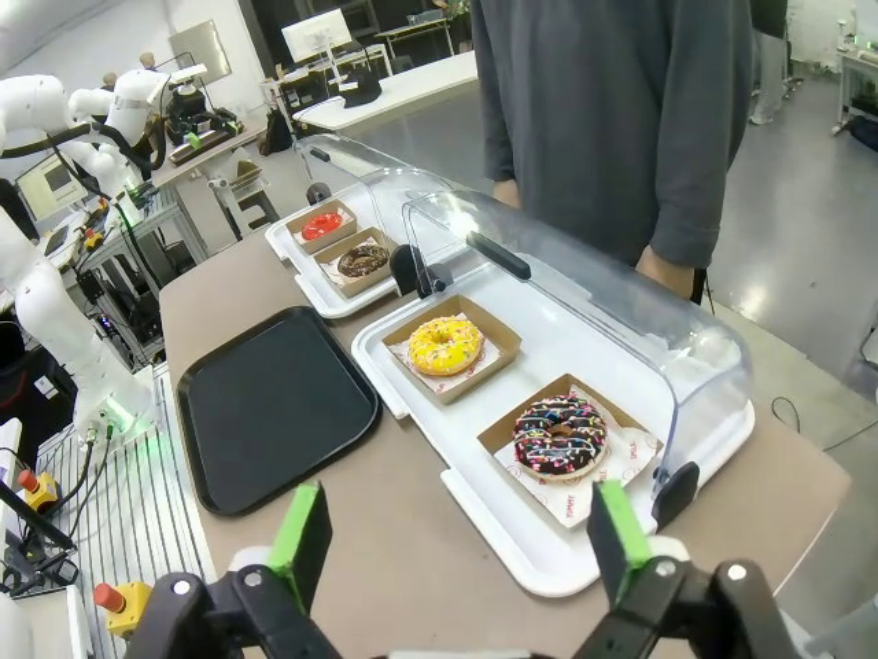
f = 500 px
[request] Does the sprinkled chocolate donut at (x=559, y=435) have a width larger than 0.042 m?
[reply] Yes.
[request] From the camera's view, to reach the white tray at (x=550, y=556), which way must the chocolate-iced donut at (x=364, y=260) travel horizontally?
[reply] Right.
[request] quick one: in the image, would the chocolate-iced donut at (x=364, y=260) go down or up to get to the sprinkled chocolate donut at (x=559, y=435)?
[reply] Down.
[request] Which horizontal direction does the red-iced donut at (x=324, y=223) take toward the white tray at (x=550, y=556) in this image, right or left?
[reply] Right.
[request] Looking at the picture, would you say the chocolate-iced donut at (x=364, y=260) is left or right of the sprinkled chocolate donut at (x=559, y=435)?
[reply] Left.
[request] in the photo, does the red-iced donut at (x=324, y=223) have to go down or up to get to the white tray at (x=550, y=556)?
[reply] Down.
